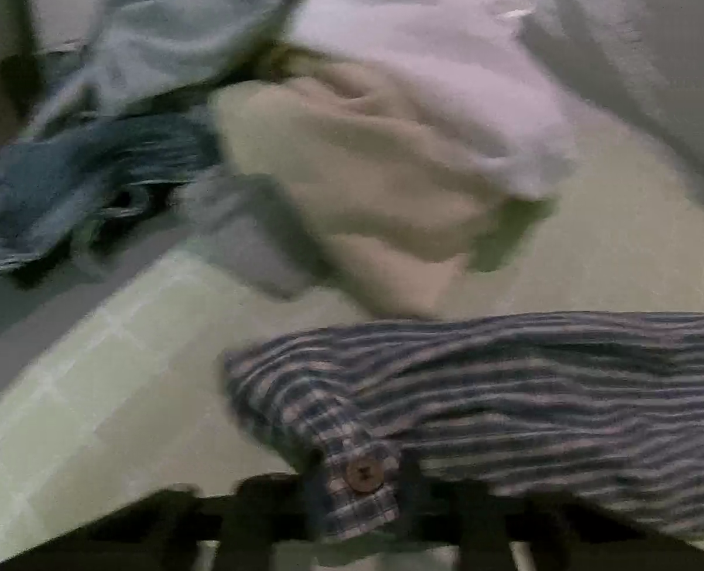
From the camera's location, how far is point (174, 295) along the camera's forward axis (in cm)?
20.2

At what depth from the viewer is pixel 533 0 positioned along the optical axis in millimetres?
394

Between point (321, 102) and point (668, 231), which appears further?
point (668, 231)

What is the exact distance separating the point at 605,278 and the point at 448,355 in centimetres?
16.9

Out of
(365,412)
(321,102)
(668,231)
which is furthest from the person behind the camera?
(668,231)

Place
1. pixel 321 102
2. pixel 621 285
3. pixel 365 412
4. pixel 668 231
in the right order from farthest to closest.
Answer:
pixel 668 231 > pixel 621 285 > pixel 321 102 > pixel 365 412

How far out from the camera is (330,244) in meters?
0.202

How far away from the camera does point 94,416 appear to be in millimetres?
156

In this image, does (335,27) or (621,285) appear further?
(621,285)

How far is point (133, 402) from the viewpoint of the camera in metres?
0.163

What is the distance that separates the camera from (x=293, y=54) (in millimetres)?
197

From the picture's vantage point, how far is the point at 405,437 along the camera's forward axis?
0.488 ft

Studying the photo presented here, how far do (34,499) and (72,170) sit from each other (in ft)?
0.481

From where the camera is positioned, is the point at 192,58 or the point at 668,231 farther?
the point at 668,231

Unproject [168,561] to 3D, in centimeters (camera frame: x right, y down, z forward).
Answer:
(-3.4, 4.7, 6.1)

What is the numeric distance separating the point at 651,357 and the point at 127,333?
25.1 cm

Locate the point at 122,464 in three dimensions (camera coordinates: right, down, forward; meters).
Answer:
(-0.092, 0.066, 0.145)

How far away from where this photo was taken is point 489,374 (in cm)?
16.1

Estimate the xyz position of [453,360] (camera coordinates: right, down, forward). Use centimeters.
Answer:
(3.8, 2.8, 16.1)

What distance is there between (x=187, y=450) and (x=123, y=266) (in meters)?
0.109

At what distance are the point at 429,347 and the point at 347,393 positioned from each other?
1.38 inches

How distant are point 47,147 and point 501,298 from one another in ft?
0.824

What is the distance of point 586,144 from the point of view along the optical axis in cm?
39.0
